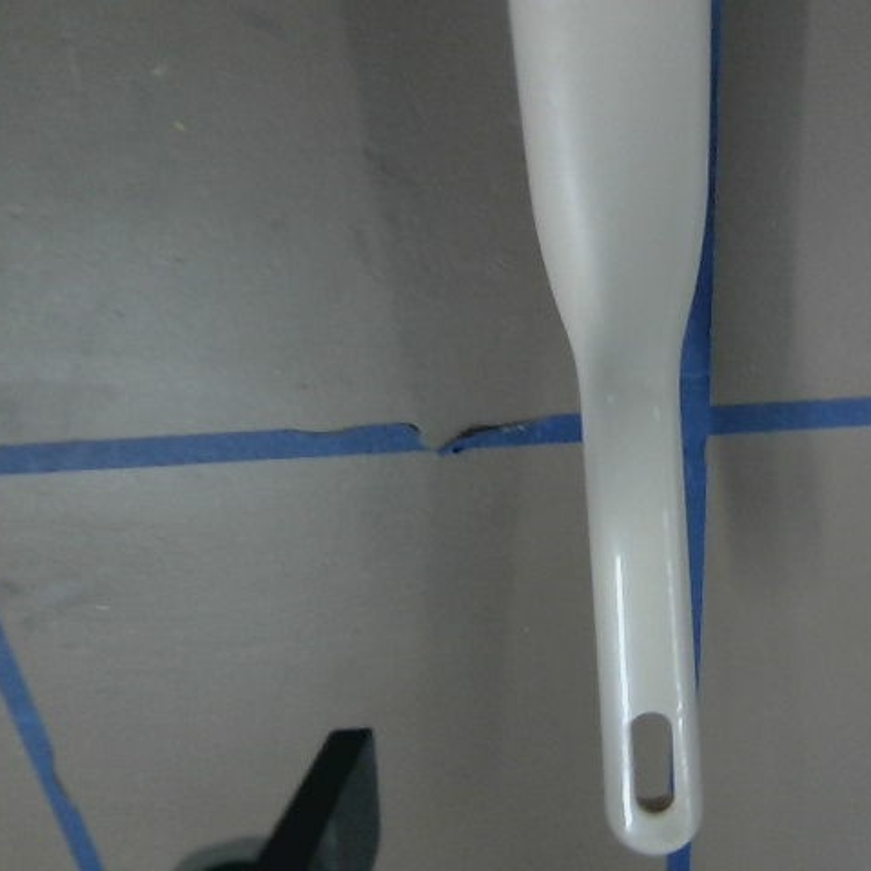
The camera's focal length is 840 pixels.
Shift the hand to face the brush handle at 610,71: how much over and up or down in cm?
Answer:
left: 0.3 centimetres, then up: 13.0 centimetres
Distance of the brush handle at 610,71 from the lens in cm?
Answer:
around 17.0 centimetres
